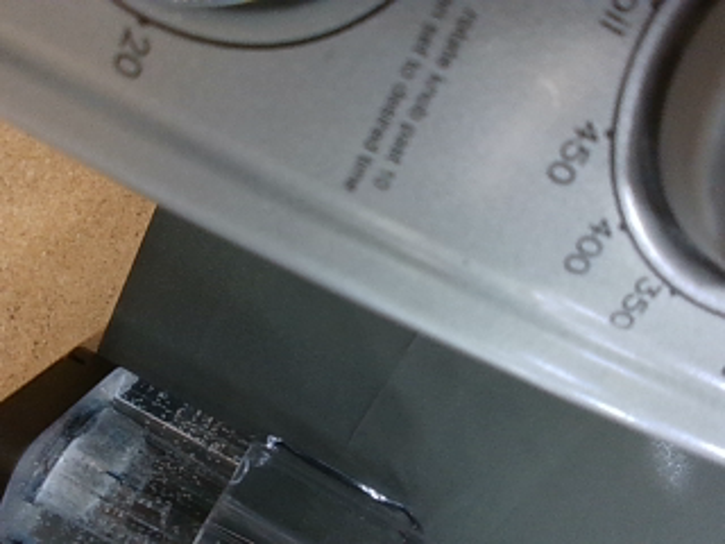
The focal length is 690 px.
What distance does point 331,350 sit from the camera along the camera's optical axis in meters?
0.473

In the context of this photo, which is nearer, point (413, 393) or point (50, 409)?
point (50, 409)

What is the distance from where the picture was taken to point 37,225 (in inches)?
12.74

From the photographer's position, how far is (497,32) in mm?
61

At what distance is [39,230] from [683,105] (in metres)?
0.323

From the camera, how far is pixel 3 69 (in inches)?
2.62

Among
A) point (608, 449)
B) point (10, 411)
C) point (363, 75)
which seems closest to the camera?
point (363, 75)

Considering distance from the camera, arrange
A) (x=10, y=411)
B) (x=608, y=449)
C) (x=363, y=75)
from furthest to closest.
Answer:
1. (x=608, y=449)
2. (x=10, y=411)
3. (x=363, y=75)

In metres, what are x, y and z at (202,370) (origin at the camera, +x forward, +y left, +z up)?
(0.503, 0.124, -0.074)

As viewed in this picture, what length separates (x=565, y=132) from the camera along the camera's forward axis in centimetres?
6.4

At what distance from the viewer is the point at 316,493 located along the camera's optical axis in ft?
1.627

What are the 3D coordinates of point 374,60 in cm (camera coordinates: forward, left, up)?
(6.3, 0.0, 1.9)

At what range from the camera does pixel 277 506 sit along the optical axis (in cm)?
46.9

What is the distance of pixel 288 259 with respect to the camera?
0.235 ft

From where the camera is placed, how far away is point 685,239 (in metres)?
0.068

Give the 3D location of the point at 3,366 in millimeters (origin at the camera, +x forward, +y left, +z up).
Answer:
(370, 196, -51)

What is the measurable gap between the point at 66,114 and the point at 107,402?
16.34 inches

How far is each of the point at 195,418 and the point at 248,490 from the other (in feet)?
0.196

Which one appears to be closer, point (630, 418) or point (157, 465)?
point (630, 418)
